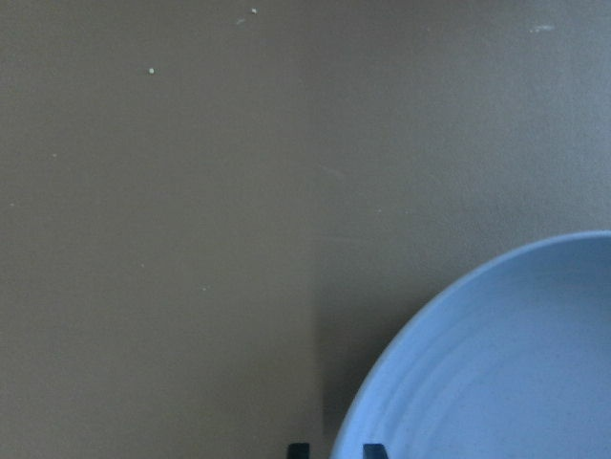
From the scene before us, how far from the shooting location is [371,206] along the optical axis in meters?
0.18

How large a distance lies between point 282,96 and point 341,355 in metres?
0.11

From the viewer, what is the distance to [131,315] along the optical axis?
0.17 meters

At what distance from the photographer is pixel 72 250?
167 millimetres

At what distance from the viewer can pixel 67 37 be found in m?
0.17

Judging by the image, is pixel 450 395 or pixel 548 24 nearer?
pixel 450 395

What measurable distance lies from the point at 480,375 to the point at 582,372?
1.84 inches

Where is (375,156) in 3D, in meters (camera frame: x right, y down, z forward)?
(0.029, -0.032, 0.186)

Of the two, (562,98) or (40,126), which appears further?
(562,98)

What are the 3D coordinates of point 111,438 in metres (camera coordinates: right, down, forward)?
(-0.072, 0.076, 0.163)

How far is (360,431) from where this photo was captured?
6.27 inches

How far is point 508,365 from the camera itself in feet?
0.60

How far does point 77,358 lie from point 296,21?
0.519ft

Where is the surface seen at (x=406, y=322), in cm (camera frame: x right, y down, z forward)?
(4.1, 3.7, 18.2)

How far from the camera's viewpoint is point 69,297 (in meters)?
0.17

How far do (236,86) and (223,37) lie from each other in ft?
0.07

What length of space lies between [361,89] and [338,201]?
49 mm

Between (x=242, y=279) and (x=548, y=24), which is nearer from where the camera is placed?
(x=242, y=279)

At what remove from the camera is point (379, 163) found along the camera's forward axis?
7.31 inches

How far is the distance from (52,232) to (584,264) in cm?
20.4

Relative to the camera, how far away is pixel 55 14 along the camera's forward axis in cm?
17.2
